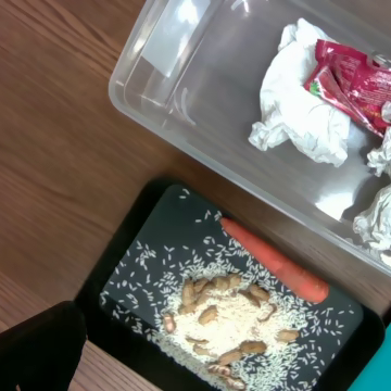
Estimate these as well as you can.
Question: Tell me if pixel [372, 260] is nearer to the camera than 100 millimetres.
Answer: no

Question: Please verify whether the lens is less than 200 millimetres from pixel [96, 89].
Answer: no

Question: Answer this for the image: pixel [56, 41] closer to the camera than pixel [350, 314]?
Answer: no

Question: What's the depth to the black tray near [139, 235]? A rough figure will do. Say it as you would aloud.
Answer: three hundred ninety-one millimetres

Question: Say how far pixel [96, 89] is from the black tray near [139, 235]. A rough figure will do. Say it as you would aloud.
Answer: one hundred sixty-one millimetres

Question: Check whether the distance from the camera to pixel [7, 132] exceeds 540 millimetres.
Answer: no

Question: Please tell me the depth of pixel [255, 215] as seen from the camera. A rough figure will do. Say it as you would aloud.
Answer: three hundred sixty-five millimetres

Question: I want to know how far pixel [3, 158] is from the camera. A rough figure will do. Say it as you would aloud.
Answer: four hundred twenty-four millimetres

